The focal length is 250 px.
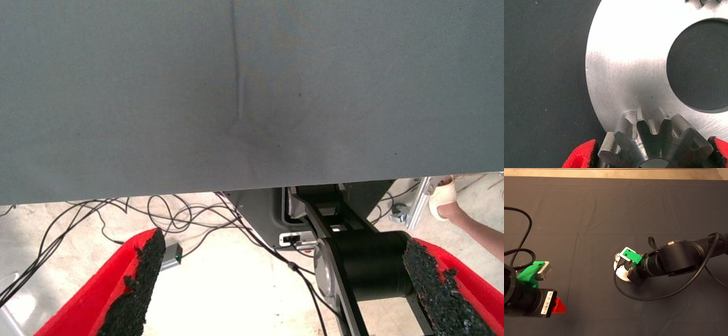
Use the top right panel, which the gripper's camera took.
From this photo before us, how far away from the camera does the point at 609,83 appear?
0.13 m

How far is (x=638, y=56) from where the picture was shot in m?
0.13

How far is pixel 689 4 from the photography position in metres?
0.12

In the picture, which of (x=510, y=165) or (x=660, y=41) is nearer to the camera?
(x=660, y=41)

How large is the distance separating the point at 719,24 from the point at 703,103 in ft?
0.14

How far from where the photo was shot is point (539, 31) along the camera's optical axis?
14.0 centimetres

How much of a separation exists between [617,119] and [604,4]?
0.06 m

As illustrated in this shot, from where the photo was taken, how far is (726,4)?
124mm

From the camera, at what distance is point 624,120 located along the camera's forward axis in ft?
0.32

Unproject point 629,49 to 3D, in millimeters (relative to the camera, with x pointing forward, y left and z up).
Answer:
(130, -7, 18)

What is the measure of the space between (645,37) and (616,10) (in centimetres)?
2.0

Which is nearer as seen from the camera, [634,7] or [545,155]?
[634,7]

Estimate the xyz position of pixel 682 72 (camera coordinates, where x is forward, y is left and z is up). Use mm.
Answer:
(136, -37, 6)

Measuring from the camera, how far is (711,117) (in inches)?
5.21

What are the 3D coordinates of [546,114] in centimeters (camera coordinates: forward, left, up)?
(14.5, 4.0, -1.8)

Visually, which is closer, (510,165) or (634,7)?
(634,7)

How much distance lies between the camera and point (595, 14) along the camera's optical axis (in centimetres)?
13.6

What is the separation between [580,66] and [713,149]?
8.5 cm

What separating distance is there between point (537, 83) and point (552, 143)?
0.120ft

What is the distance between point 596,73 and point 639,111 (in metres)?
0.03

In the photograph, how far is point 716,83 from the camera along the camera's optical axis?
0.14 m
